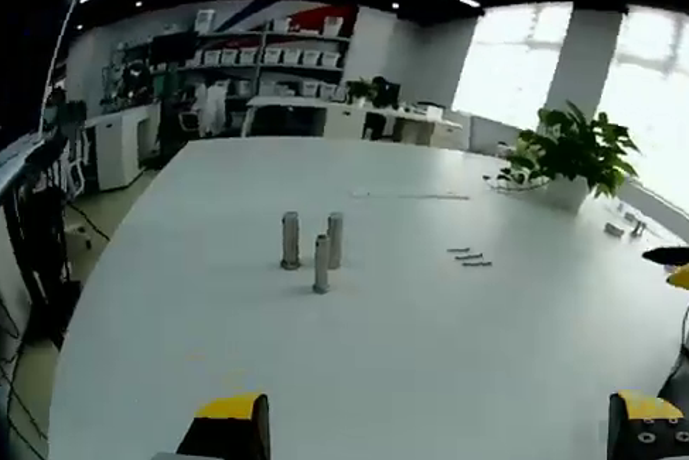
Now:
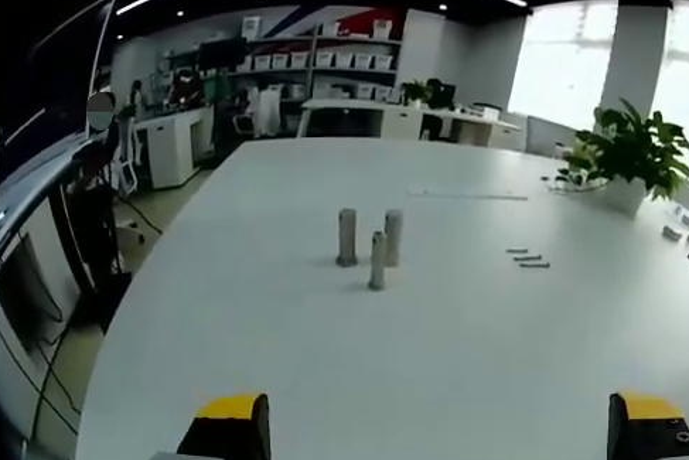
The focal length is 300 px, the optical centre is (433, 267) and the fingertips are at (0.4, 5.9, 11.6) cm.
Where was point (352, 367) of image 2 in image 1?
[306, 370]
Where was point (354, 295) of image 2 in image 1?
[300, 298]
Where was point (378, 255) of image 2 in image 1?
[321, 258]
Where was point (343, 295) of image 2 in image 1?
[289, 299]
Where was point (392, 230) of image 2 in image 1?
[334, 232]
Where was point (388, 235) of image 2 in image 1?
[331, 238]
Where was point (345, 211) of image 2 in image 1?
[289, 214]
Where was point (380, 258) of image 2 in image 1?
[324, 261]
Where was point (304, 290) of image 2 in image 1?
[253, 295]
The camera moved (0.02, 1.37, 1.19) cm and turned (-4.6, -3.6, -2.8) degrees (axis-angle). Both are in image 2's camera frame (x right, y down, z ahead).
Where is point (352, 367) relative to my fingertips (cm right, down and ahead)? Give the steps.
In image 1: (306, 370)
Lens distortion: too large to triangulate
Depth: about 22.9 cm
Right of the camera: about -6.6 cm
Down from the camera: about 8.2 cm
From the fingertips = (right, down, depth) - fingertips = (-6.6, 8.2, 22.9) - (0.4, 5.9, 11.6) = (-7.0, 2.3, 11.3) cm
Would closing now pinch that exact spot? no
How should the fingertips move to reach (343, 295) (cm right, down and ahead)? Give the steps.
In image 1: (289, 299)
Lens distortion: too large to triangulate
Depth: about 30.0 cm
Right of the camera: about -9.3 cm
Down from the camera: about 2.9 cm
From the fingertips = (right, down, depth) - fingertips = (-9.3, 2.9, 30.0) - (0.4, 5.9, 11.6) = (-9.7, -3.0, 18.4) cm
Would closing now pinch that exact spot? no
